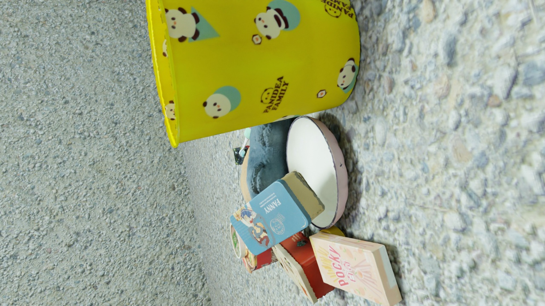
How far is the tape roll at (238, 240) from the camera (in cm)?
91.0
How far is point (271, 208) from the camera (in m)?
0.618
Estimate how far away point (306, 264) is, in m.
0.709
